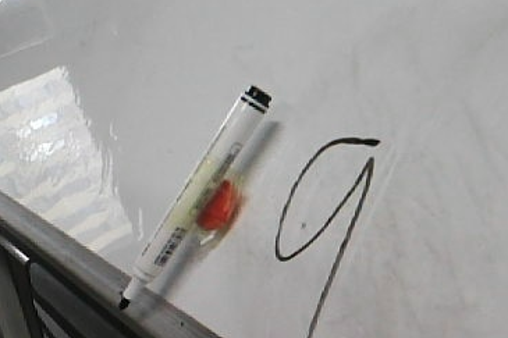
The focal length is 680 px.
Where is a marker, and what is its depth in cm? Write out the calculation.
Location: (237, 128)
Edges: (126, 306), (261, 90)
Size in pixels = √((261 - 126)² + (306 - 90)²) = 255 px
Physical size ≈ 13.6 cm
Depth = focal length × physical size / size in pixels = 680 × 13.6 / 255 = 36.3 cm
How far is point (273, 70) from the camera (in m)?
0.377
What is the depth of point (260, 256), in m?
0.332
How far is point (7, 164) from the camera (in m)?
0.622
